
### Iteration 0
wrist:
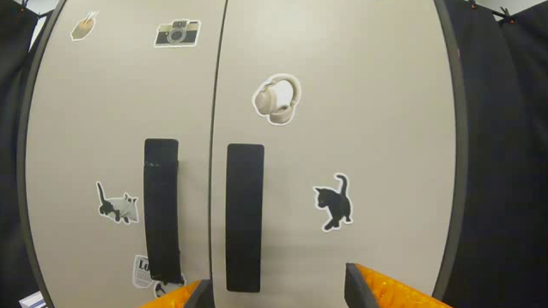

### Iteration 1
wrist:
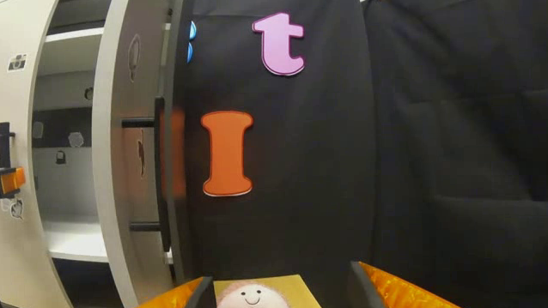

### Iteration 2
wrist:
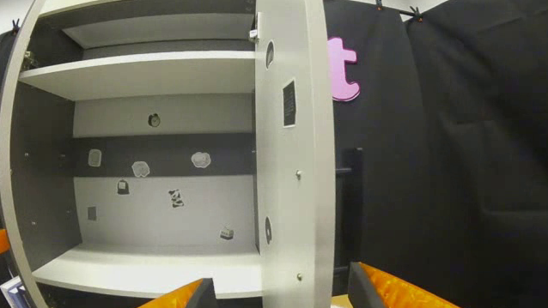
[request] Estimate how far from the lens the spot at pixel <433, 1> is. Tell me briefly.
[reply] Somewhere near 122.3 cm.
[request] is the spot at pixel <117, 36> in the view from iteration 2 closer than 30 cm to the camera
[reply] No.
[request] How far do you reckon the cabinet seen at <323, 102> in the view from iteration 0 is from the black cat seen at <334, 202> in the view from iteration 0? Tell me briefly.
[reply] 11.2 cm
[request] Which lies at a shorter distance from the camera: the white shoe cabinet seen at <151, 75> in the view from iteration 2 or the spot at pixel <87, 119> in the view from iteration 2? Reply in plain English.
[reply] The white shoe cabinet seen at <151, 75> in the view from iteration 2, by the look of it.
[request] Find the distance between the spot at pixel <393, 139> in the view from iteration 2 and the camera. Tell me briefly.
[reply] Its depth is about 96.9 cm.
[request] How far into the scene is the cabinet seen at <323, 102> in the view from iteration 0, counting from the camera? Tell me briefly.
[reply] Approximately 26.5 cm.
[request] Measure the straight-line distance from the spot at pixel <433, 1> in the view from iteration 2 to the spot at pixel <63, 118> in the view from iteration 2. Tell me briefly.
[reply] roughly 191.3 cm
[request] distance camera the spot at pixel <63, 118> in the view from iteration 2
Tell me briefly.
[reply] 54.8 cm, roughly.
